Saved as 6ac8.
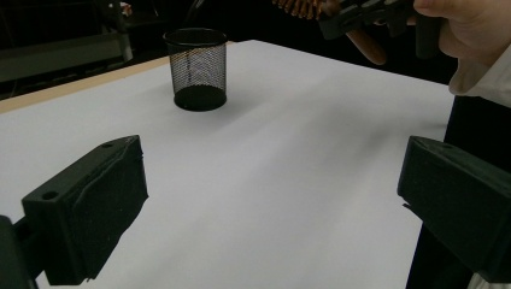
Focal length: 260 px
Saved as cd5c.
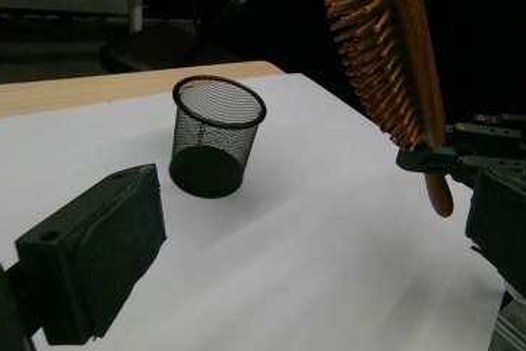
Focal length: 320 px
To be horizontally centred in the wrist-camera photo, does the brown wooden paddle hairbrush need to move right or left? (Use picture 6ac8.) left
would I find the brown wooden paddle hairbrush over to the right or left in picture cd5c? right
